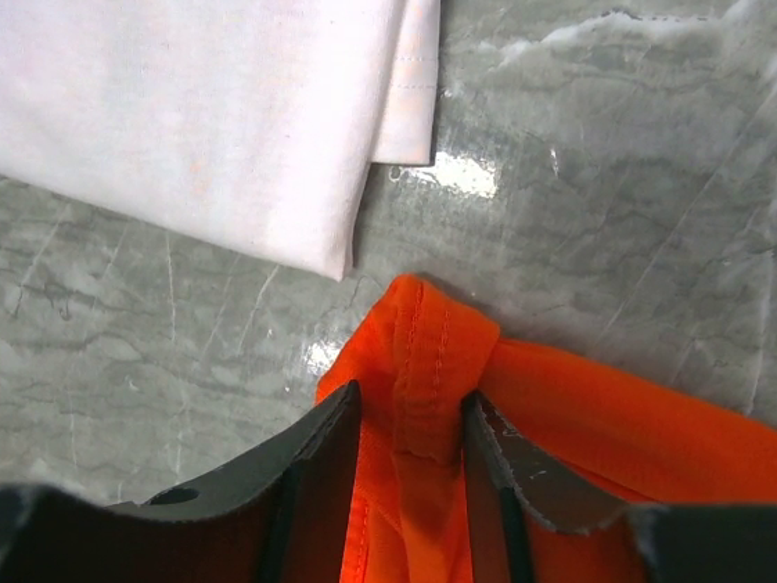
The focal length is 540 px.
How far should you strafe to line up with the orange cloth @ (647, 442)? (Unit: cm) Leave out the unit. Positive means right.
6.3
